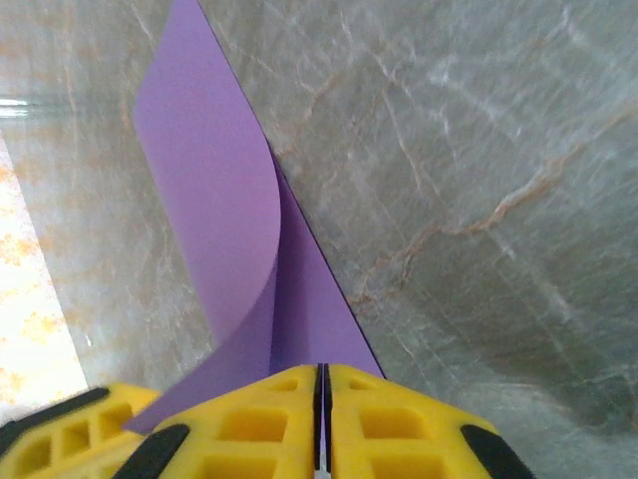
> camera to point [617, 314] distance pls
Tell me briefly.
The estimated depth of point [617, 314] from the camera is 0.073 m.
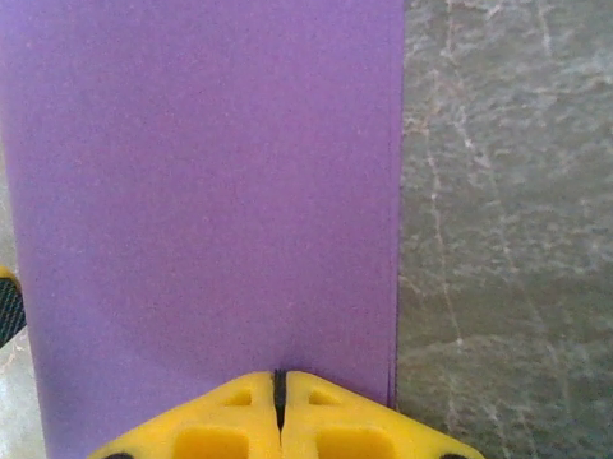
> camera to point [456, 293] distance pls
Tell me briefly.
The estimated depth of point [456, 293] from the camera is 0.071 m.
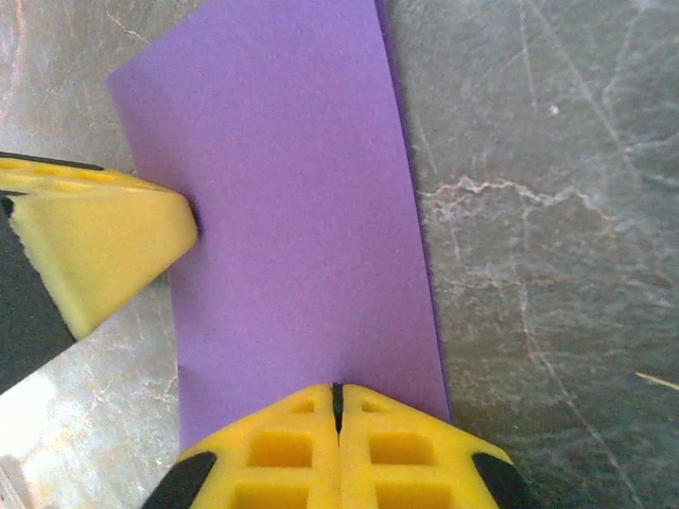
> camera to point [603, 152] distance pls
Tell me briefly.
The estimated depth of point [603, 152] from the camera is 0.053 m.
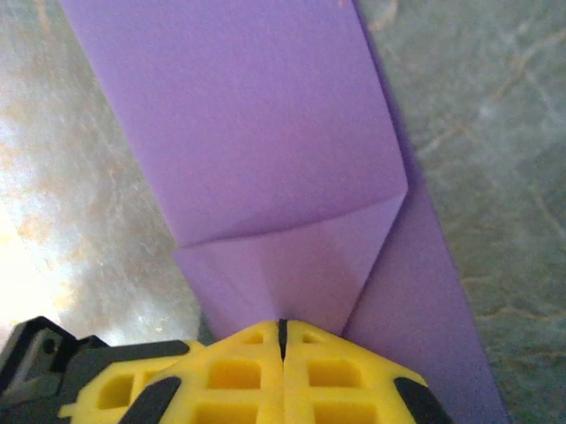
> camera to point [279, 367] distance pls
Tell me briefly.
The estimated depth of point [279, 367] from the camera is 0.068 m.
